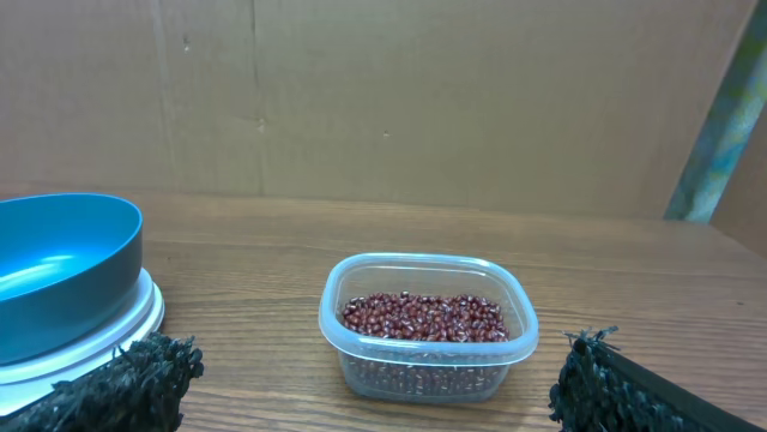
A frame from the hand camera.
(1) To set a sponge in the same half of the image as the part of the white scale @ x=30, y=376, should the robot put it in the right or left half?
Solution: left
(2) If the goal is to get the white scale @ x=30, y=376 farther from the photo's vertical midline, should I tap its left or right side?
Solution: right
